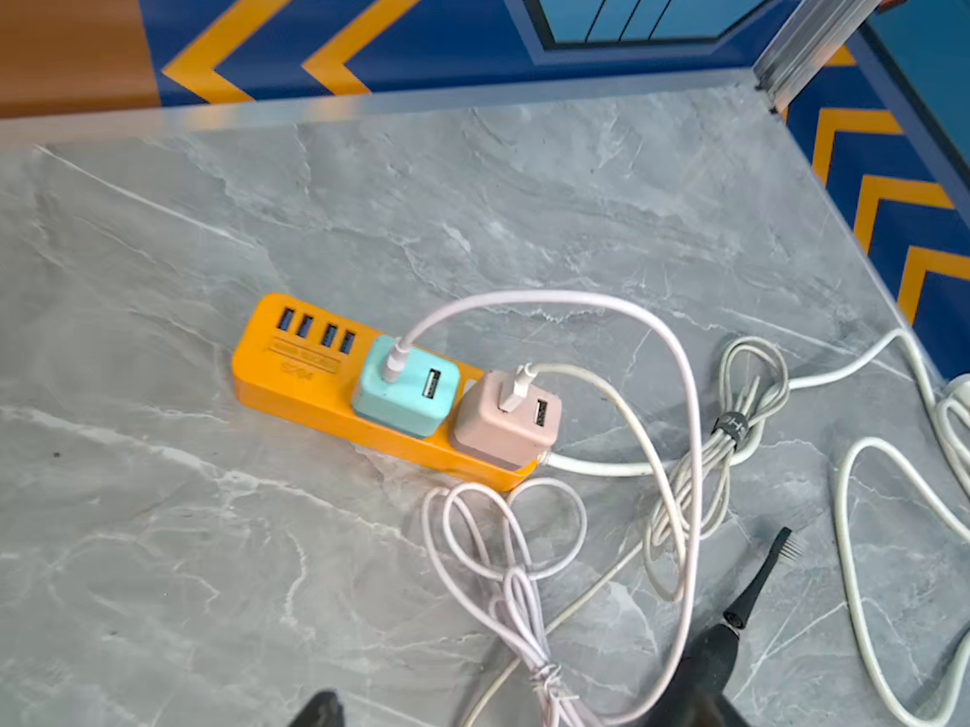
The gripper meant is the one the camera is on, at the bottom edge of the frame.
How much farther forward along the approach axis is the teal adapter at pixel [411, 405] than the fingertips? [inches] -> 6.2 in
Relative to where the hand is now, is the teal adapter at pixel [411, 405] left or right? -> Left
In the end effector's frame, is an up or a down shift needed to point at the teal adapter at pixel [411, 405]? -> Down
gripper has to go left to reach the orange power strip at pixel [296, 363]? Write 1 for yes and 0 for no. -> 1
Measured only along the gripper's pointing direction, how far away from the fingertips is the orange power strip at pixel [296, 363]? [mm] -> 196 mm
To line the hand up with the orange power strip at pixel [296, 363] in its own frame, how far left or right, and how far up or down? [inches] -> 4.3 in left and 1.0 in down
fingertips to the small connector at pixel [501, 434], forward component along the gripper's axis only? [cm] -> 16.4 cm
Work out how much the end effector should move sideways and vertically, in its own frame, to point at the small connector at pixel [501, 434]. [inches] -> 0.4 in left and 1.8 in down
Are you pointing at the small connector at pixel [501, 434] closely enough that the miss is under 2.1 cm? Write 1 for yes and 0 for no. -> 0
